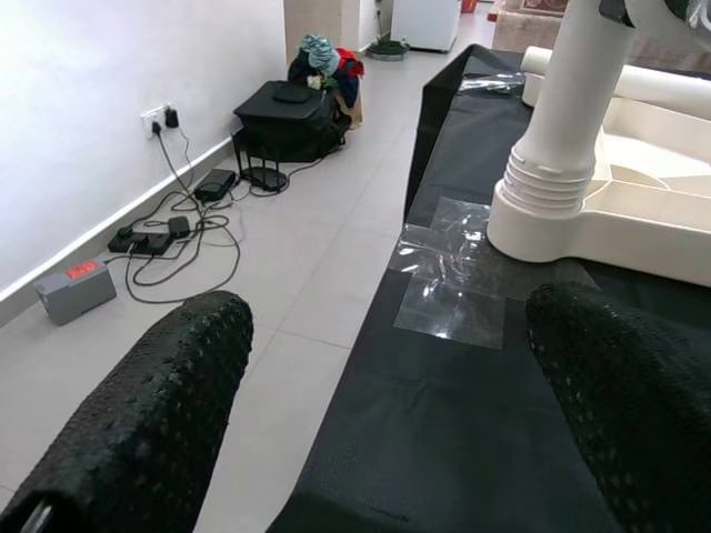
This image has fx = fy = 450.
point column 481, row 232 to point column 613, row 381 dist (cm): 25.6
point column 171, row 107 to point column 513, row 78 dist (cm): 124.5
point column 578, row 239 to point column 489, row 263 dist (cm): 5.7
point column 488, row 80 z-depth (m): 0.652
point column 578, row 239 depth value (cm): 28.3
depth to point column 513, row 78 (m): 0.648
